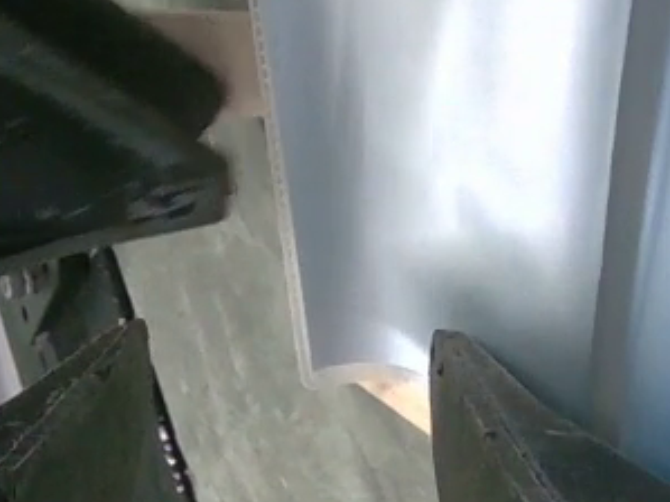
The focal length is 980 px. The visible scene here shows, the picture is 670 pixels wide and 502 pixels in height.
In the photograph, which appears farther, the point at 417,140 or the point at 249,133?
the point at 249,133

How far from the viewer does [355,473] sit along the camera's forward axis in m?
0.192

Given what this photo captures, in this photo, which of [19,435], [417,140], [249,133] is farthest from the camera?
[249,133]

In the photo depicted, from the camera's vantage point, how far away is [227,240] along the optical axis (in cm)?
22.2

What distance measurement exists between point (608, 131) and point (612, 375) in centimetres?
3.1

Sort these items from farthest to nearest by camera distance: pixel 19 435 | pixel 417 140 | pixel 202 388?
1. pixel 202 388
2. pixel 417 140
3. pixel 19 435

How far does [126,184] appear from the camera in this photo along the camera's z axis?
161 mm

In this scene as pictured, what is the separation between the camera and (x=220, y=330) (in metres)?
0.234

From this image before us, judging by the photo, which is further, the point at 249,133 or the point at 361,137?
the point at 249,133

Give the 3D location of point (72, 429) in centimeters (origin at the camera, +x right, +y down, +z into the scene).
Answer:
(-2.8, 1.9, 10.2)

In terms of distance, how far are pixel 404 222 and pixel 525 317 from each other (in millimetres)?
25

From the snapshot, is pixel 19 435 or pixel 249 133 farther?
pixel 249 133

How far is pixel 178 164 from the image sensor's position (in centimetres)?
16.1

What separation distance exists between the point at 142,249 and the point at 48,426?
172 mm

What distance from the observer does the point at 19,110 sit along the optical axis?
148 millimetres

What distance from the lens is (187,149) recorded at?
0.161 metres

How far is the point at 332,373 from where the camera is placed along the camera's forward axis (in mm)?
171

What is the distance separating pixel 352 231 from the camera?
156mm

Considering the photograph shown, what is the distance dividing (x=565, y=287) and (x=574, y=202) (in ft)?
0.038

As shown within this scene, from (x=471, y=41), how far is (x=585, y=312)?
0.038 metres

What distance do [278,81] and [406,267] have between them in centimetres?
3.5

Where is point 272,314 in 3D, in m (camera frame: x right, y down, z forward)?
(-0.014, 0.014, 0.209)

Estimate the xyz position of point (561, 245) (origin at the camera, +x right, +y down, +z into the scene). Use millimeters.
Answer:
(29, -1, 126)
